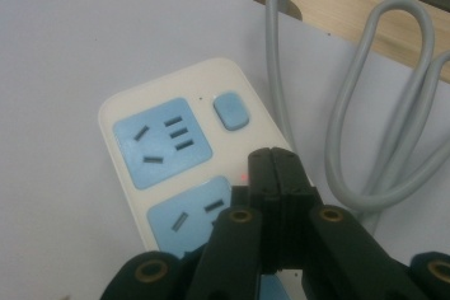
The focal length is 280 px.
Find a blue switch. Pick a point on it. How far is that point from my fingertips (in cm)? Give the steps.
Where the fingertips would meet: pixel (267, 168), depth: about 11.2 cm
Blue switch: pixel (231, 111), depth: about 12.2 cm
Forward = object depth - fingertip depth = 12.2 - 11.2 = 1.0 cm
Right of the fingertips: about -1.5 cm
Down from the fingertips: about -2.5 cm
Total distance = sqrt(forward^2 + right^2 + down^2) = sqrt(1.0^2 + (-1.5)^2 + (-2.5)^2) = 3.1 cm
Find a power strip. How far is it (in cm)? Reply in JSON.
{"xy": [168, 158], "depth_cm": 11.7}
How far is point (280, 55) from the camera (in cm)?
18.1
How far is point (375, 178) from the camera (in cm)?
15.1
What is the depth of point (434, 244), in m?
0.141
